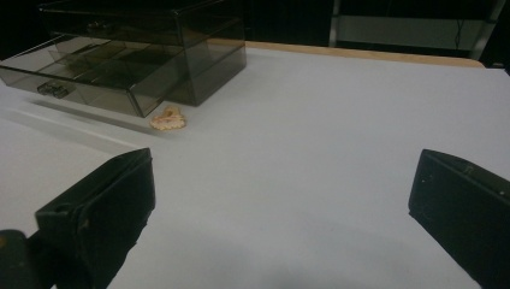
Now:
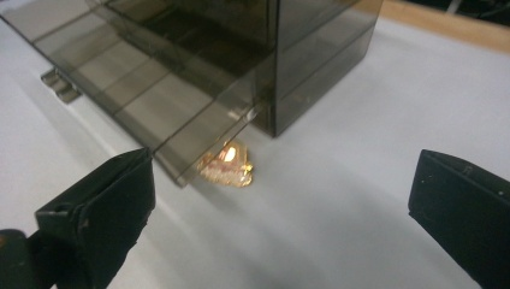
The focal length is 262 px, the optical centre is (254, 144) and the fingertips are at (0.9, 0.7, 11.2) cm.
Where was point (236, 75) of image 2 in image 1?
[160, 64]
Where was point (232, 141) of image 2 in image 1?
[168, 107]
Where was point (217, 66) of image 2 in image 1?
[144, 63]
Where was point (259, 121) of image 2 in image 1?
[182, 100]
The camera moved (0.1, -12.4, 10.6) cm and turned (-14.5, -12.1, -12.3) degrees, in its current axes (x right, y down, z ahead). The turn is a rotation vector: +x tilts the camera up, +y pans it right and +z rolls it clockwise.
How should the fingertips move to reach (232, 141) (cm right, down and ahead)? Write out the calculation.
Same point in image 1: (168, 107)
Lens distortion: small
With the camera's turn undone = (168, 107) rotated by (14.5, 12.1, 12.3) degrees = (239, 26)
Parallax in y = 26 − 141 = -115 px
Pixels from centre = 26 − 144 = -118 px
Depth = (focal length × move down − pixels from centre × move ahead) / parallax = (262 × (-12.4) − (-118) × 10.6) / (-115) = (-3248.8 − (-1250.8)) / (-115) = -1998 / (-115) = 17.4 cm
Right of the camera = (x − centre x) × depth / focal length = (232 − 254) × 17.4 / 262 = -1.5 cm
Down from the camera = (y − centre y) × depth / focal length = (141 − 144) × 17.4 / 262 = -0.2 cm
Offset = (right, down, depth) − fingertips = (-1.5, -0.2, 17.4) − (0.9, 0.7, 11.2) = (-2.4, -0.9, 6.2) cm
If I closed now, would that point be between the fingertips? no
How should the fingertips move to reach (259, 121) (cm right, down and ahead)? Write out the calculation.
Same point in image 1: (182, 100)
Lens distortion: small
With the camera's turn undone = (182, 100) rotated by (14.5, 12.1, 12.3) degrees = (254, 21)
Parallax in y = 21 − 121 = -100 px
Pixels from centre = 21 − 144 = -123 px
Depth = (focal length × move down − pixels from centre × move ahead) / parallax = (262 × (-12.4) − (-123) × 10.6) / (-100) = (-3248.8 − (-1303.8)) / (-100) = -1945 / (-100) = 19.4 cm
Right of the camera = (x − centre x) × depth / focal length = (259 − 254) × 19.4 / 262 = 0.4 cm
Down from the camera = (y − centre y) × depth / focal length = (121 − 144) × 19.4 / 262 = -1.7 cm
Offset = (right, down, depth) − fingertips = (0.4, -1.7, 19.4) − (0.9, 0.7, 11.2) = (-0.5, -2.4, 8.2) cm
If I closed now, would that point be between the fingertips? no
